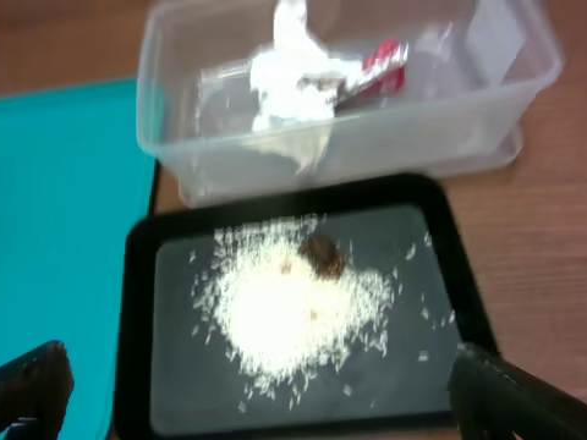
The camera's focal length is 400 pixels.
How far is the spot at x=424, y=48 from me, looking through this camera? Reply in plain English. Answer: Measured from the camera, the spot at x=424, y=48 is 44.0 centimeters away.
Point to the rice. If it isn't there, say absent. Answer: x=291, y=304
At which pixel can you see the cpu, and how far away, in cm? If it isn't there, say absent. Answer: absent
